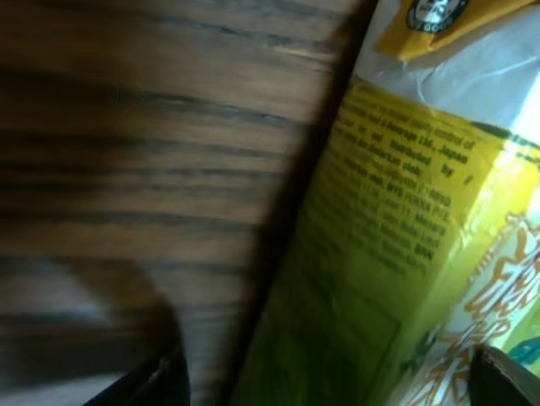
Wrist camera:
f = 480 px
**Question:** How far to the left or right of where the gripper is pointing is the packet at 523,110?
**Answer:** 0.027 m right

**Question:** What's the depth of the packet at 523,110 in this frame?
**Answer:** about 0.065 m

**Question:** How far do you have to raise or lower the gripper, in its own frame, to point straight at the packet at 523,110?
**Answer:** 0.055 m up

